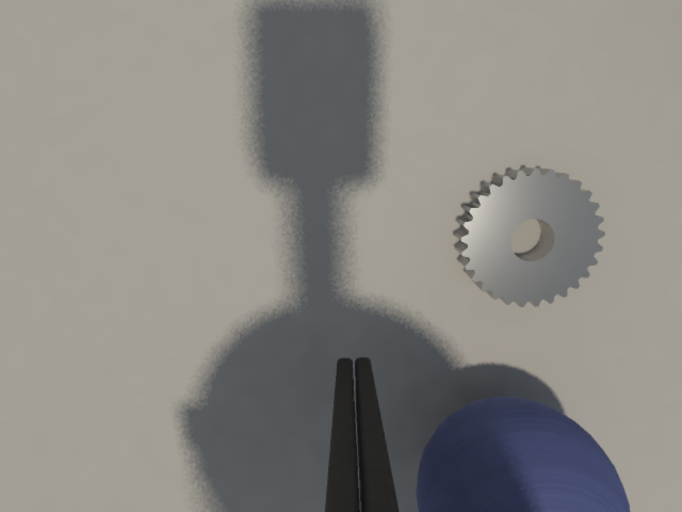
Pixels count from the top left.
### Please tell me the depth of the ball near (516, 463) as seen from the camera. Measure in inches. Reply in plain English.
4 inches.

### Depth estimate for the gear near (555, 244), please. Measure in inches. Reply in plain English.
Roughly 5 inches.

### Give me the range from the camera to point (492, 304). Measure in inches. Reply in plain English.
Somewhere near 5 inches.

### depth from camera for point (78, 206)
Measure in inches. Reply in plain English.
Roughly 5 inches from the viewpoint.

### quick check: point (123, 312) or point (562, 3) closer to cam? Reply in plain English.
Should be point (562, 3).

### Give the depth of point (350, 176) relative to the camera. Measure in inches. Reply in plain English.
I'd say 5 inches.

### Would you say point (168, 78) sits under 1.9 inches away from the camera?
no

